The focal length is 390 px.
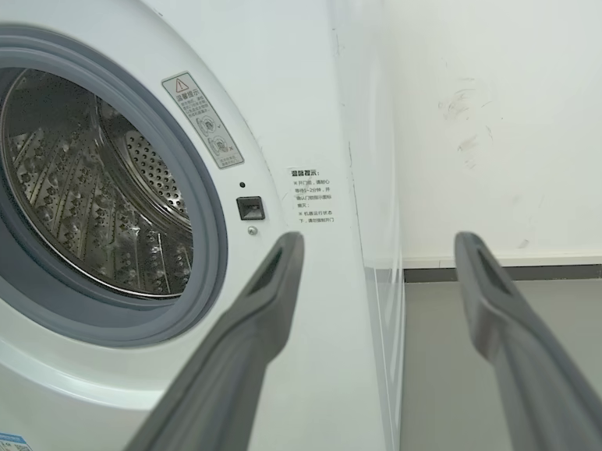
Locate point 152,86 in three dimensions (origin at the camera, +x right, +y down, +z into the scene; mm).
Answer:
(-119, -114, 339)

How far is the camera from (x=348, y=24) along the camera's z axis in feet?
0.99

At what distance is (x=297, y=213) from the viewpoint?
0.33 metres

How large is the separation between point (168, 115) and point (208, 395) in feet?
1.04

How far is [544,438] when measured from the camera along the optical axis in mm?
59

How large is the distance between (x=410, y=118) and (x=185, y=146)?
643 millimetres

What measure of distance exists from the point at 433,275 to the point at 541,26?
2.118 feet

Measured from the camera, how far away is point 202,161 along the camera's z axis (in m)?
0.36

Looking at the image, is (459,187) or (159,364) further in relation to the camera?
(459,187)

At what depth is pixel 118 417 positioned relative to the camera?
53.5cm

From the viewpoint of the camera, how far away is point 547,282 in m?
0.91

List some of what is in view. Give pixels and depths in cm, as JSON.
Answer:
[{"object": "machine", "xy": [314, 62], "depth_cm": 27.3}]

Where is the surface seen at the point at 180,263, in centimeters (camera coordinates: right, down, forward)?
(-22.8, 7.3, 80.1)

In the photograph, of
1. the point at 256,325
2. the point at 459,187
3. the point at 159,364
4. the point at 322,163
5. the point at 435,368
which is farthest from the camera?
the point at 459,187

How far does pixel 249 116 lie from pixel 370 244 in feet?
0.56

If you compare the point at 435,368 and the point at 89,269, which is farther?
the point at 435,368

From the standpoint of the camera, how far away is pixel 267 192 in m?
0.35

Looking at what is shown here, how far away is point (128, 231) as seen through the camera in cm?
83.7
